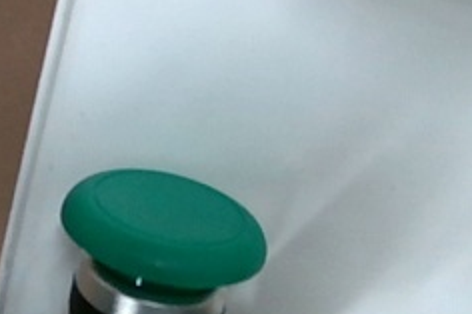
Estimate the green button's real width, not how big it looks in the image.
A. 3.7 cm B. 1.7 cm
A
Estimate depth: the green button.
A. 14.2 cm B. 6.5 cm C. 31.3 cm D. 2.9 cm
A
